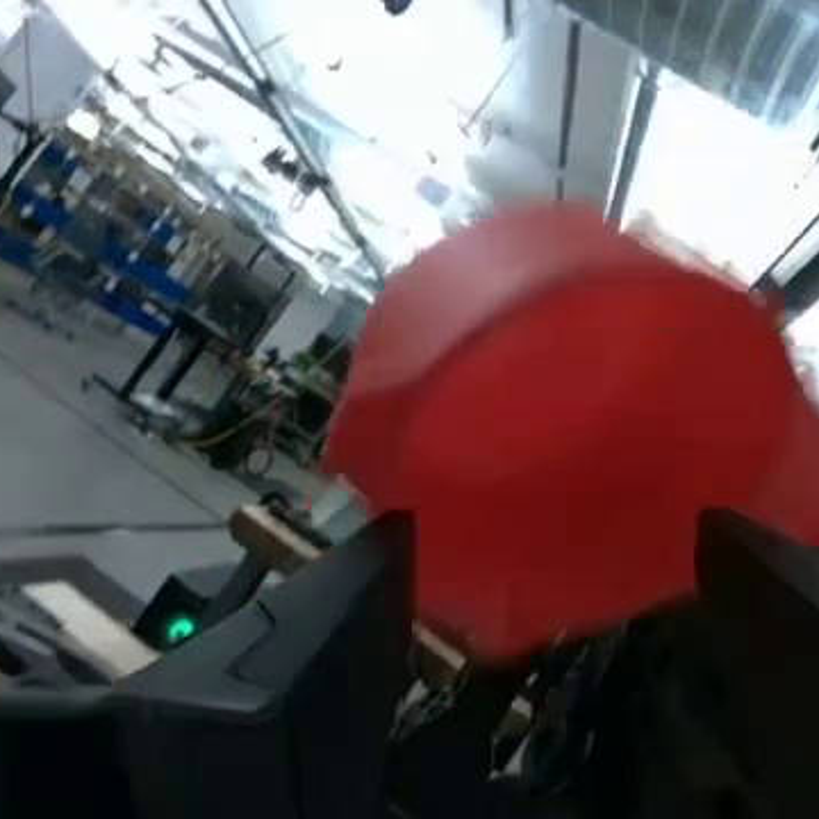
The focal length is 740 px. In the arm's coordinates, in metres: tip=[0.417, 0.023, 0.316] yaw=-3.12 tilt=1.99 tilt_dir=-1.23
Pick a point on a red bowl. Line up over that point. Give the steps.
Red bowl: pixel (560, 410)
Spot straight below the gripper: (566, 543)
Gap right in the picture: about -0.012 m
Gap up in the picture: about 0.005 m
Picture right, in the arm's axes = (cos(yaw), sin(yaw)) = (cos(-3.12), sin(-3.12)) = (-1.000, -0.022)
Picture up, in the arm's axes = (-sin(yaw), cos(yaw)) = (0.022, -1.000)
Move = gap right * picture right + gap up * picture up = -0.012 * (-1.000, -0.022) + 0.005 * (0.022, -1.000) = (0.012, -0.005) m
Goal = tip + move = (0.417, 0.023) + (0.012, -0.005) = (0.429, 0.018) m
Distance to move = sqrt(0.012^2 + (-0.005)^2) = 0.013 m
Lined up before moving (within 0.02 m)? 0.013 < 0.02, so yes
